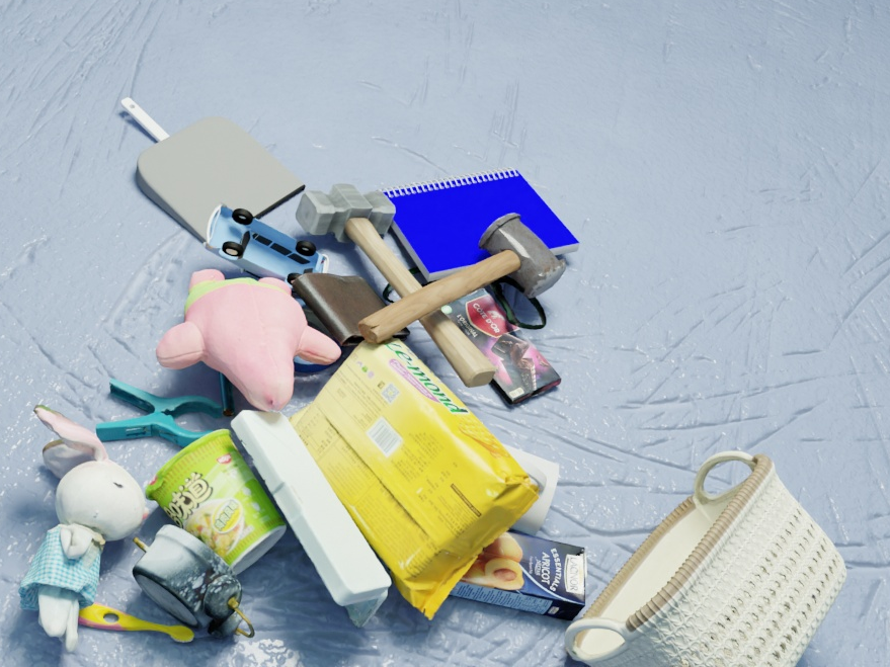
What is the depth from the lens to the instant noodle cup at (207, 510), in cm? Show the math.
Edges: (177, 452), (271, 547)
Physical size parallel to the image plane ≈ 12.4 cm
Apparent size = √((271 - 177)² + (547 - 452)²) = 134 px
Focal length ≈ 930 px
Distance from the camera = focal length × physical size / apparent size = 930 × 12.4 / 134 = 86.1 cm
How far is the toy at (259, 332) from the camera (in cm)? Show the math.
Edges: (188, 290), (339, 357)
Physical size parallel to the image plane ≈ 16.7 cm
Apparent size = √((339 - 188)² + (357 - 290)²) = 165 px
Distance from the camera = focal length × physical size / apparent size = 930 × 16.7 / 165 = 94.1 cm
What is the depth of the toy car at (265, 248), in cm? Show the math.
Edges: (210, 215), (325, 271)
Physical size parallel to the image plane ≈ 14.5 cm
Apparent size = √((325 - 210)² + (271 - 215)²) = 128 px
Distance from the camera = focal length × physical size / apparent size = 930 × 14.5 / 128 = 105.4 cm
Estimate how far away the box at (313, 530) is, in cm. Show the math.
Edges: (247, 411), (373, 616)
Physical size parallel to the image plane ≈ 21.8 cm
Apparent size = √((373 - 247)² + (616 - 411)²) = 241 px
Distance from the camera = focal length × physical size / apparent size = 930 × 21.8 / 241 = 84.1 cm
